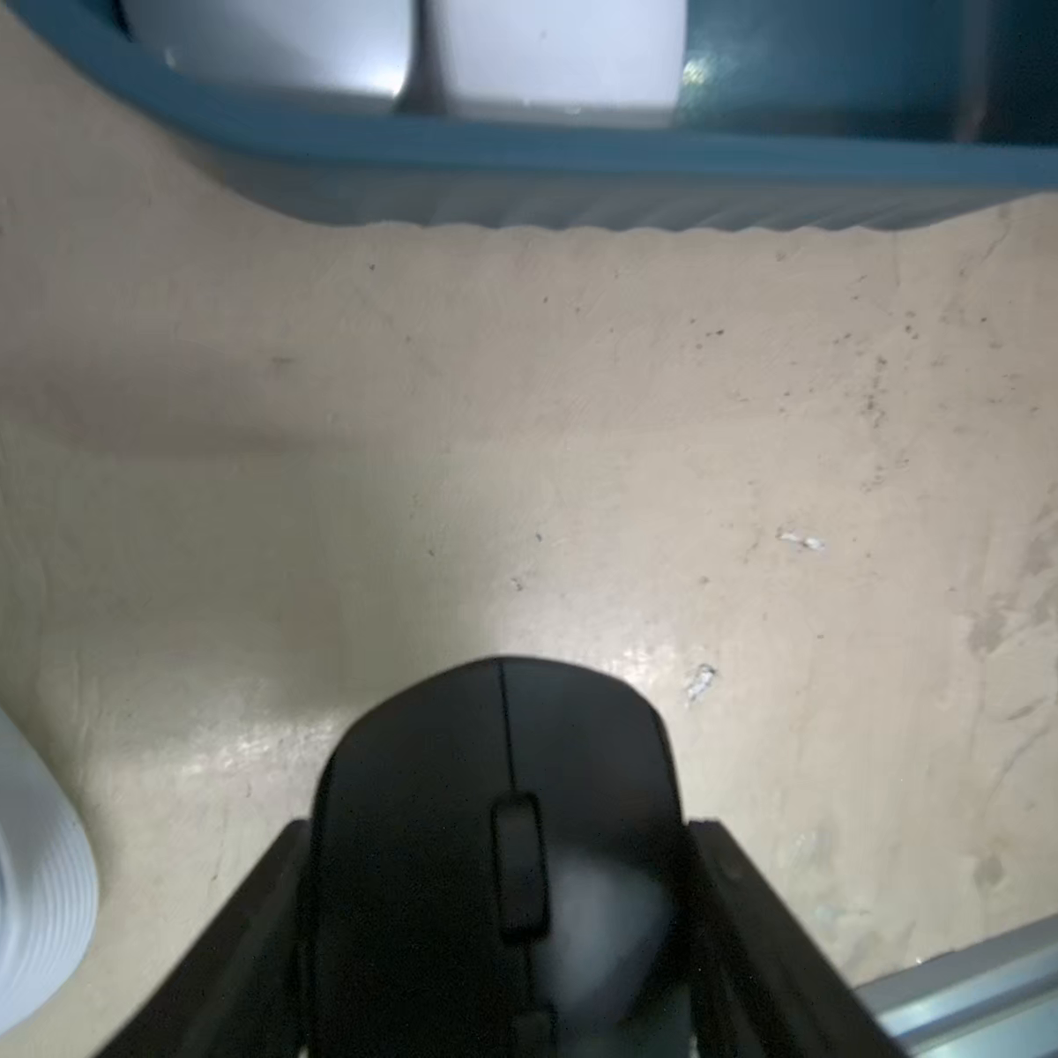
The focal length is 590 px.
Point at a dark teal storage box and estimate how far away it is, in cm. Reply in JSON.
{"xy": [831, 93], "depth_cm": 15.8}
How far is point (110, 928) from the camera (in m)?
0.14
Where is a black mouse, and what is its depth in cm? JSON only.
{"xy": [491, 912], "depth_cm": 7.0}
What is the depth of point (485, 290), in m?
0.14
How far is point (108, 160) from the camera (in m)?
0.12
